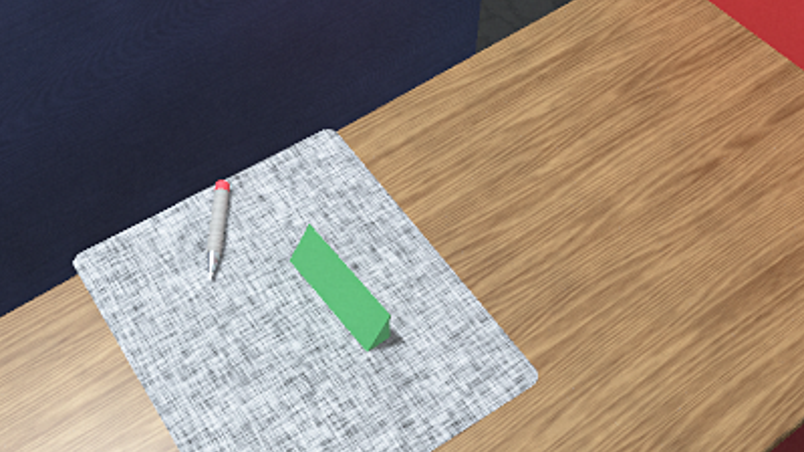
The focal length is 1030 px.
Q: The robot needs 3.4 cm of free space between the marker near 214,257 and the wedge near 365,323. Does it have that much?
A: yes
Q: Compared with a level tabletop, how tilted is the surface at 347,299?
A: approx. 56 degrees
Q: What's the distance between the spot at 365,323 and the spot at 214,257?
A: approx. 17.5 cm
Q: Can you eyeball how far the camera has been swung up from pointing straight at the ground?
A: approx. 35 degrees
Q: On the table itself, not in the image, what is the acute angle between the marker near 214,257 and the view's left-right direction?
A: approx. 90 degrees
